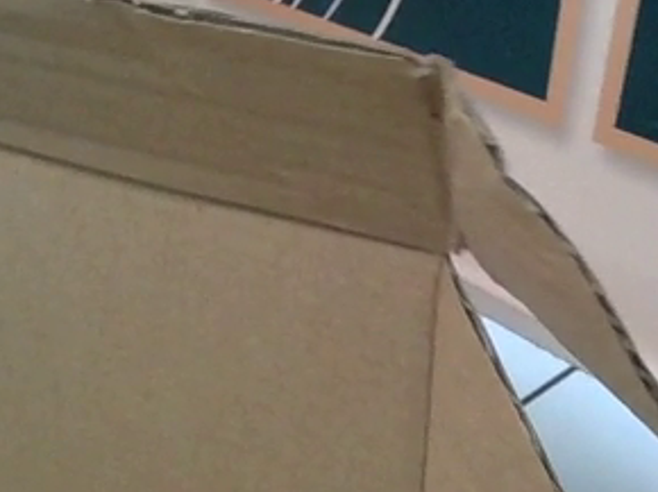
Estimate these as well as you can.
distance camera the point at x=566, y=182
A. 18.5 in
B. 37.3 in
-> A
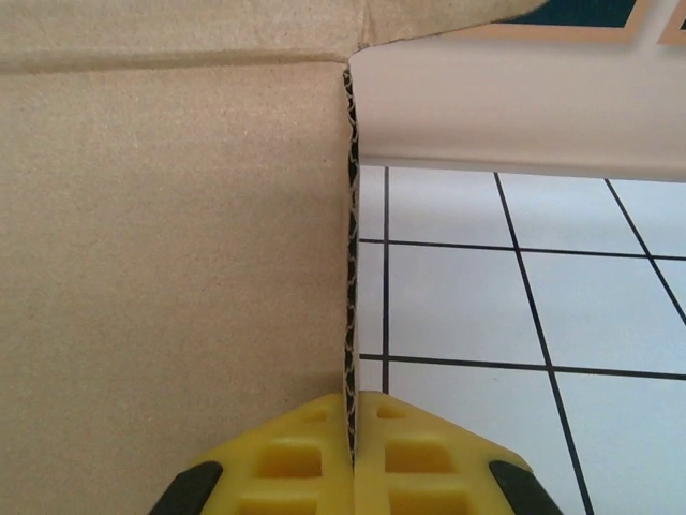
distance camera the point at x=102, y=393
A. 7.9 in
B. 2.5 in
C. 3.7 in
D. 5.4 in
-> D
